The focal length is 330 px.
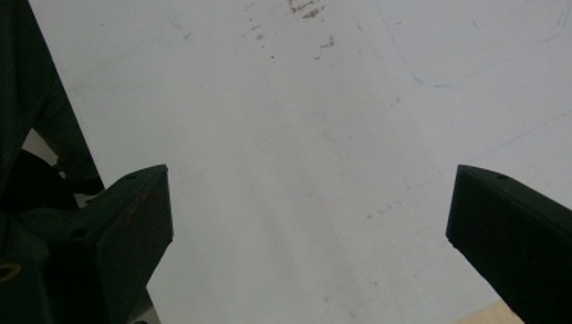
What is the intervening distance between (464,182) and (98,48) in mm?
328

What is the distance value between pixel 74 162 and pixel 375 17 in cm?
59.4

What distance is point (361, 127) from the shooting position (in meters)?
0.311

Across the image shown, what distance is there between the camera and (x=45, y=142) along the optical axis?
56.0 cm

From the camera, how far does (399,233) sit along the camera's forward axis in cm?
30.6

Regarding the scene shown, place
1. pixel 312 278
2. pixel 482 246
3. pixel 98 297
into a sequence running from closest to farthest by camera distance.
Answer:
pixel 98 297 < pixel 482 246 < pixel 312 278

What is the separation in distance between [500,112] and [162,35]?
329 millimetres

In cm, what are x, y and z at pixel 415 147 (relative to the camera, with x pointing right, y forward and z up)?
(12.0, 31.3, 1.4)

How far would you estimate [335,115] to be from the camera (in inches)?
12.24

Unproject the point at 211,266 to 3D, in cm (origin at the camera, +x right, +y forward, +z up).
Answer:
(-6.6, 29.4, -9.3)

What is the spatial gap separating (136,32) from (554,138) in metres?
0.409

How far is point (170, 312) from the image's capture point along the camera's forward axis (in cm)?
28.8

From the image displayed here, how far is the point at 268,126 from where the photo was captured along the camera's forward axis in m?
0.306

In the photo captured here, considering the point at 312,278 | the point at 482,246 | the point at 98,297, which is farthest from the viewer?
the point at 312,278

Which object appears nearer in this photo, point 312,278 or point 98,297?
point 98,297

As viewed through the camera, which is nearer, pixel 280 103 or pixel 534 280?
pixel 534 280

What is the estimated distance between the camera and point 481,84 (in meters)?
0.322

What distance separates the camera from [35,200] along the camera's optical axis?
1.575ft

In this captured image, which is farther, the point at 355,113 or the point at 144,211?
the point at 355,113

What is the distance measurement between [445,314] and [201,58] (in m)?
0.324

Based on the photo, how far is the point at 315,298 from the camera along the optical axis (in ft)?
0.973

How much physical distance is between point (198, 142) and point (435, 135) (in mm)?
221

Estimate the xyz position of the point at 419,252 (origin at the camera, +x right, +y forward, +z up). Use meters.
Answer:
(0.122, 0.305, -0.083)
